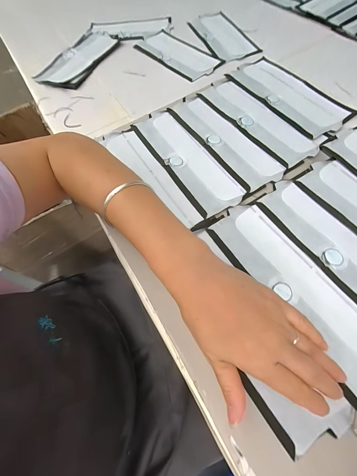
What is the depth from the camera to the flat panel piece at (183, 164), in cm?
35.0
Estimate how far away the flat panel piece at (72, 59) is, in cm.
55.2
